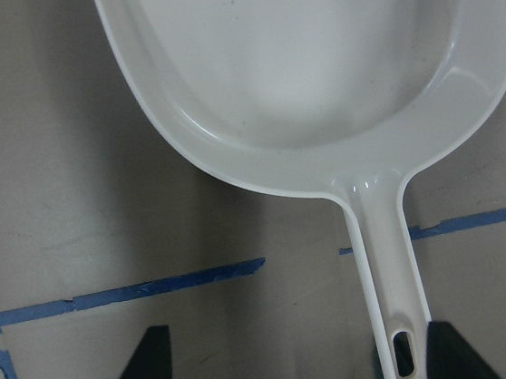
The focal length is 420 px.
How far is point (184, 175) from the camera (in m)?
0.27
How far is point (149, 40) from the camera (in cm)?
25.0
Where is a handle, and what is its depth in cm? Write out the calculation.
Pixel: (372, 199)
Endpoints: (365, 294), (421, 283)
Apparent size = √((421 − 365)² + (294 − 283)²) = 57 px
Physical size ≈ 3.1 cm
Distance from the camera = focal length × physical size ÷ apparent size = 420 × 3.1 ÷ 57 = 22.8 cm
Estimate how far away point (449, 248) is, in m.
0.30
